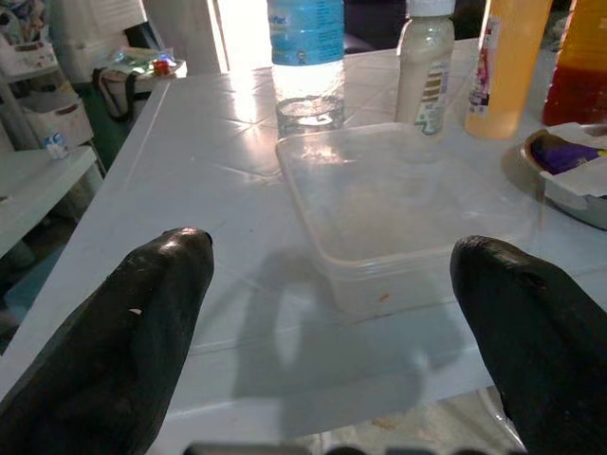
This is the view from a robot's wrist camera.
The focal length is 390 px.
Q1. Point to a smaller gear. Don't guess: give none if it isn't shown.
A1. none

